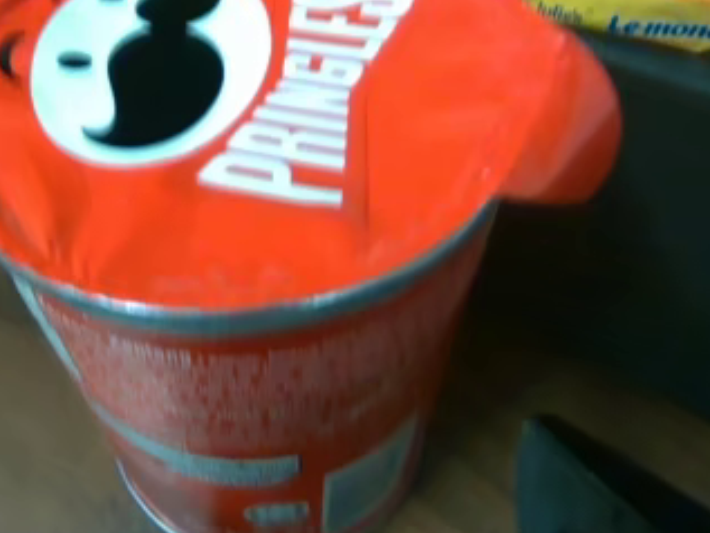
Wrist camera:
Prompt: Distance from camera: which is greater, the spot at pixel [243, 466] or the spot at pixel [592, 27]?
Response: The spot at pixel [592, 27].

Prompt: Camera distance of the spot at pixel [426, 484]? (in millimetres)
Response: 156 millimetres.

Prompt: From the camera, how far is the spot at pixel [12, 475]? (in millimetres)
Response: 149 millimetres.

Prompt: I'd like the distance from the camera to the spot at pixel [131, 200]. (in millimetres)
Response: 69 millimetres.

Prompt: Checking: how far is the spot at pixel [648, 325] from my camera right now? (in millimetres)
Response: 153 millimetres.

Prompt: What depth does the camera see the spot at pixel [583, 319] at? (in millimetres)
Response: 162 millimetres.

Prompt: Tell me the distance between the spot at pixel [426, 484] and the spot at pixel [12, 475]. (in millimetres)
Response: 87 millimetres.

